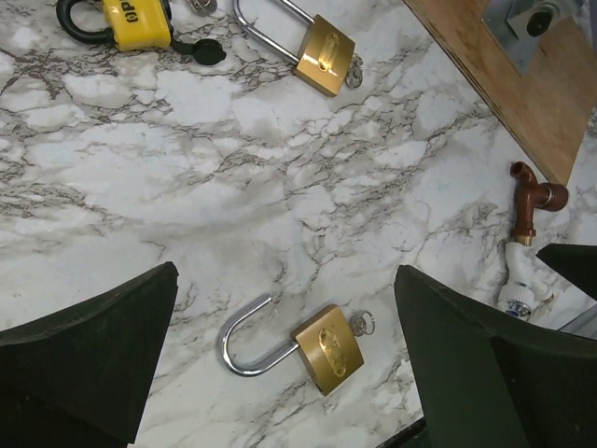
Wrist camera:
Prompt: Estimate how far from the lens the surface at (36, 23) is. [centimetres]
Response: ~23.2 centimetres

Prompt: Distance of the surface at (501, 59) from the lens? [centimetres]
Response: ~44.6 centimetres

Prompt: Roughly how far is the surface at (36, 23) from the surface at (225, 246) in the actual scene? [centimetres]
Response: ~19.2 centimetres

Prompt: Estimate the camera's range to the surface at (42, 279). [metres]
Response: ~0.235 metres

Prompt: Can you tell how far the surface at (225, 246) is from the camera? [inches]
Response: ~11.6 inches

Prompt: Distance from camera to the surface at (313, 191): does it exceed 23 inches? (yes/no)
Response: No

